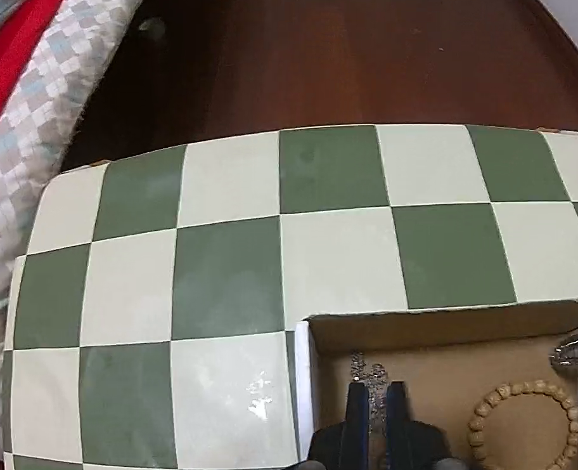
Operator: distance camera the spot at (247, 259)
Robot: Somewhere near 25.9 cm.
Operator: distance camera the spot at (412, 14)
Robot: Somewhere near 113.5 cm.
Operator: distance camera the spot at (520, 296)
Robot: Somewhere near 22.4 cm.
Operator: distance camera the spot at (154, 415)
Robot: Somewhere near 21.7 cm.
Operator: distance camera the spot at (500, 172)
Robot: Somewhere near 27.1 cm.
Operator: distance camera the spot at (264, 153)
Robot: Somewhere near 29.8 cm.
